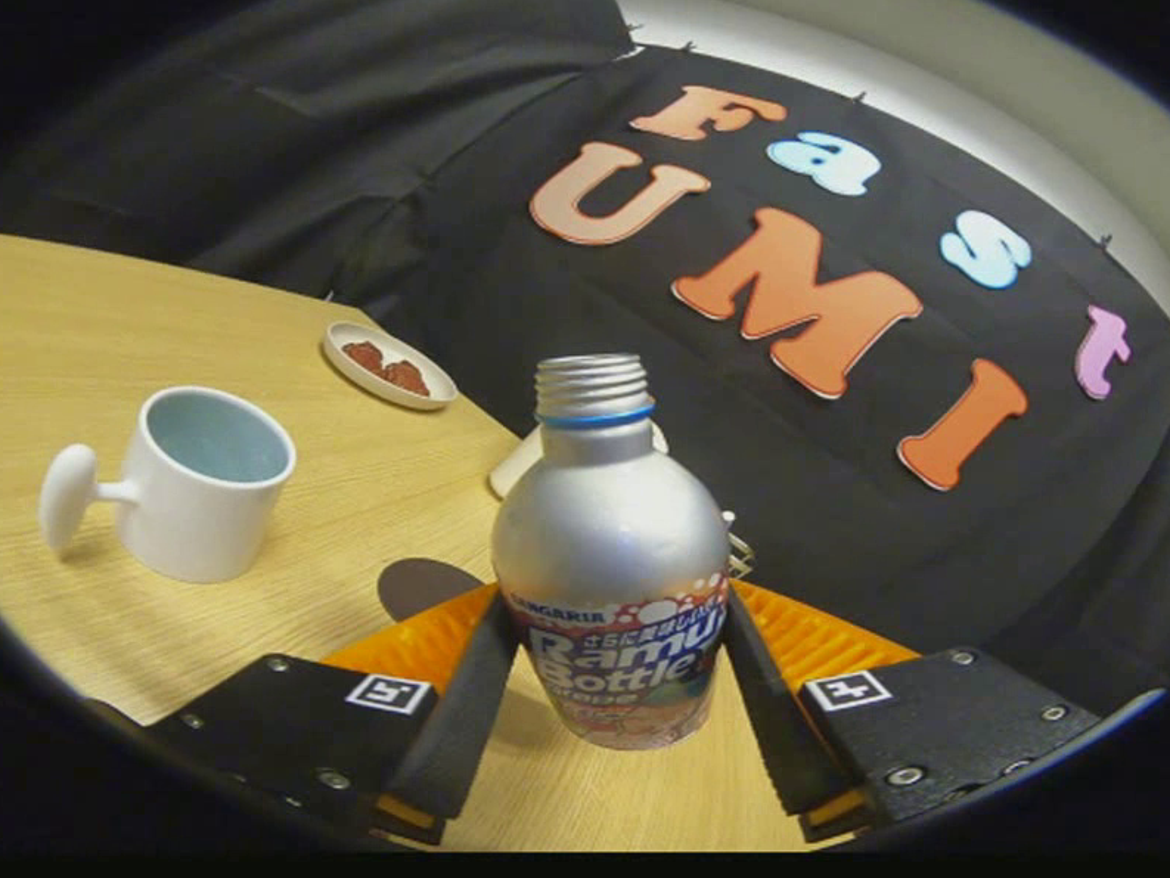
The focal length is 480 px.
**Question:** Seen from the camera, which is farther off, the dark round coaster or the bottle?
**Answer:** The dark round coaster

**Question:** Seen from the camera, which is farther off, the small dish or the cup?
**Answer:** The small dish

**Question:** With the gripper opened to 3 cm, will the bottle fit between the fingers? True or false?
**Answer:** False

